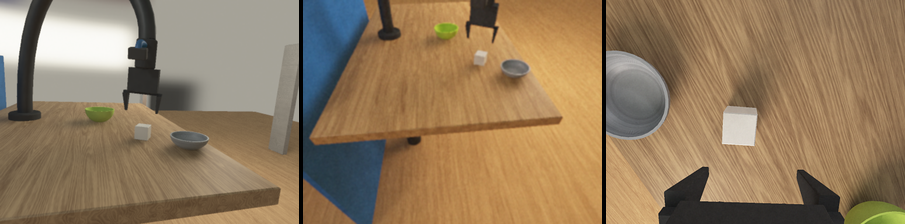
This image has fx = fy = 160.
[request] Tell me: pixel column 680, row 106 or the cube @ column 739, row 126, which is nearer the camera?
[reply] the cube @ column 739, row 126
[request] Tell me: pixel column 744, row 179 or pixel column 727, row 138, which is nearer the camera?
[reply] pixel column 727, row 138
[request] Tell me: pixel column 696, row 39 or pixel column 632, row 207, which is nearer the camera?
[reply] pixel column 696, row 39
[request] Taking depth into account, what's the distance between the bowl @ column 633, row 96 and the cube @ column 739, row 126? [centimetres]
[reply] about 12 cm
